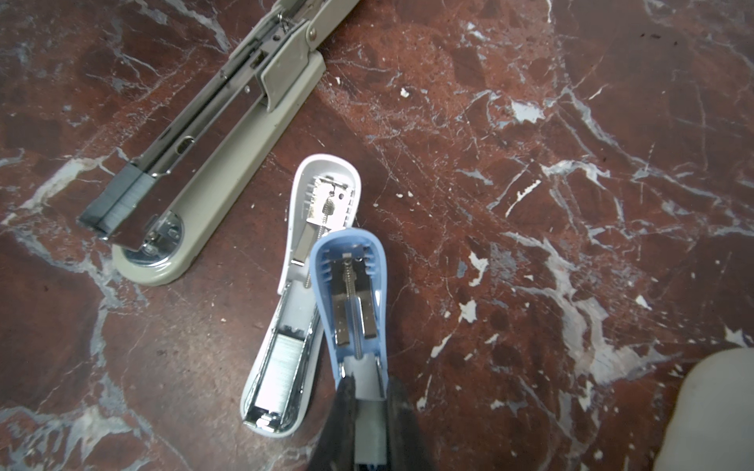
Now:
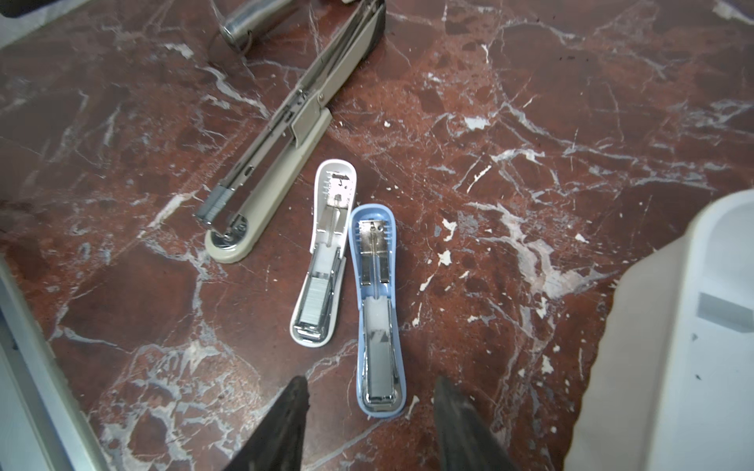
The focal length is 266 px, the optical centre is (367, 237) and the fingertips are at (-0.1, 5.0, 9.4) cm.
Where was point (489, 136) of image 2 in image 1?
[541, 136]
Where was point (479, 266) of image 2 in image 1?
[512, 328]
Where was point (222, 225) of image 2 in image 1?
[133, 236]
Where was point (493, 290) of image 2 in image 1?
[527, 365]
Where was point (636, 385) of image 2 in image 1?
out of view
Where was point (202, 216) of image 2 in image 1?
[98, 220]
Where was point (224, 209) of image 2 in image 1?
[138, 210]
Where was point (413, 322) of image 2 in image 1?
[418, 404]
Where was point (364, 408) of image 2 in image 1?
out of view
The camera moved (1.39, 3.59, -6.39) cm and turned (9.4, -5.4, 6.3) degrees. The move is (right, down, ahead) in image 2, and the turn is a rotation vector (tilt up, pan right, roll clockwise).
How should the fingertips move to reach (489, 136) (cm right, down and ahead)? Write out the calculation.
Same point in image 1: (541, 136)
Lens distortion: small
With the camera's turn undone = (541, 136) rotated by (-9.4, 5.4, -6.3) degrees = (558, 159)
Shift in x = 558 − 489 = 69 px
Pixels from centre = 558 − 367 = 191 px
Depth = (focal length × move right − pixels from centre × move ahead) ÷ shift = (266 × 1.39 − 191 × (-6.39)) ÷ 69 = (369.74 − (-1220.49)) ÷ 69 = 1590.23 ÷ 69 = 23.0 cm
Right of the camera ≈ 10.6 cm
Down from the camera ≈ -8.2 cm
Offset = (right, down, depth) − fingertips = (10.6, -8.2, 23.0) − (-0.1, 5.0, 9.4) = (10.7, -13.2, 13.6) cm
Would closing now pinch that exact spot? no
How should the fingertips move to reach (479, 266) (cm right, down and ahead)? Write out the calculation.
Same point in image 1: (512, 328)
Lens distortion: small
With the camera's turn undone = (512, 328) rotated by (-9.4, 5.4, -6.3) degrees = (572, 367)
Shift in y = 367 − 266 = 101 px
Pixels from centre = 367 − 237 = 130 px
Depth = (focal length × move down − pixels from centre × move ahead) ÷ shift = (266 × 3.59 − 130 × (-6.39)) ÷ 101 = (954.94 − (-830.7)) ÷ 101 = 1785.64 ÷ 101 = 17.7 cm
Right of the camera = (x − centre x) × depth ÷ focal length = (479 − 367) × 17.7 ÷ 266 = 7.5 cm
Down from the camera = (y − centre y) × depth ÷ focal length = (266 − 237) × 17.7 ÷ 266 = 1.9 cm
Offset = (right, down, depth) − fingertips = (7.5, 1.9, 17.7) − (-0.1, 5.0, 9.4) = (7.6, -3.1, 8.3) cm
Would closing now pinch that exact spot? no
